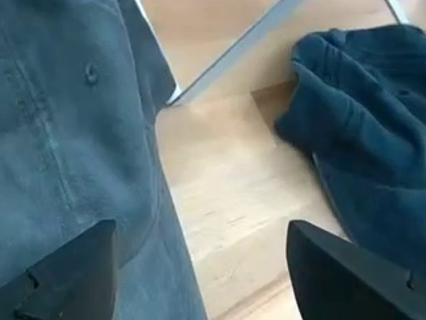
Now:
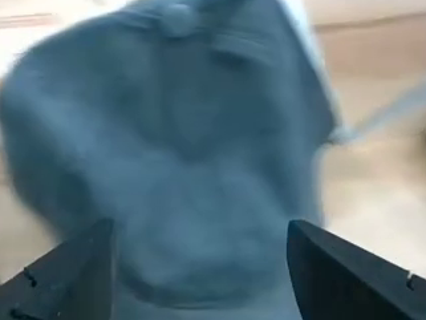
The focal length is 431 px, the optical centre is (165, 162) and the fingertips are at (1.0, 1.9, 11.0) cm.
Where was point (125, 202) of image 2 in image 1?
out of view
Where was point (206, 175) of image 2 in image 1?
[23, 144]
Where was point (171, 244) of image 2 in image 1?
out of view
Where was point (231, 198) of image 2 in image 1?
[59, 168]
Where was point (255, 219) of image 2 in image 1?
[91, 189]
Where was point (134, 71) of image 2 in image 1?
out of view
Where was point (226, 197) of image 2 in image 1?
[52, 167]
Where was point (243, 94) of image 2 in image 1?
[63, 46]
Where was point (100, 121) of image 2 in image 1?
out of view
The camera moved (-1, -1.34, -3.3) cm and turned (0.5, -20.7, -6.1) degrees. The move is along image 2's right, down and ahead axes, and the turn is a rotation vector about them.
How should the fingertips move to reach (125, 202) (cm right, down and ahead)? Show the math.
In image 1: out of view, so can't triangulate
Depth by eye: about 19.6 cm
Right of the camera = (x - centre x) * depth / focal length = (125 - 165) * 19.6 / 431 = -1.8 cm
Down from the camera = (y - centre y) * depth / focal length = (202 - 162) * 19.6 / 431 = 1.8 cm
From the fingertips = (right, down, depth) - fingertips = (-1.8, 1.8, 19.6) - (1.0, 1.9, 11.0) = (-2.8, -0.1, 8.6) cm
Between the fingers? no
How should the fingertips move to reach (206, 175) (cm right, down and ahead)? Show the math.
In image 1: (23, 144)
Lens distortion: small
Corrected for the turn = (23, 144) rotated by (-0.5, 20.7, 6.1) degrees = (186, 142)
Parallax in y = 142 - 175 = -33 px
Pixels from centre = 142 - 162 = -20 px
Depth = (focal length * move down - pixels from centre * move ahead) / parallax = (431 * (-1.34) - (-20) * (-3.3)) / (-33) = (-577.54 - 66) / (-33) = -643.54 / (-33) = 19.5 cm
Right of the camera = (x - centre x) * depth / focal length = (206 - 165) * 19.5 / 431 = 1.9 cm
Down from the camera = (y - centre y) * depth / focal length = (175 - 162) * 19.5 / 431 = 0.6 cm
From the fingertips = (right, down, depth) - fingertips = (1.9, 0.6, 19.5) - (1.0, 1.9, 11.0) = (0.9, -1.3, 8.5) cm
Between the fingers? no
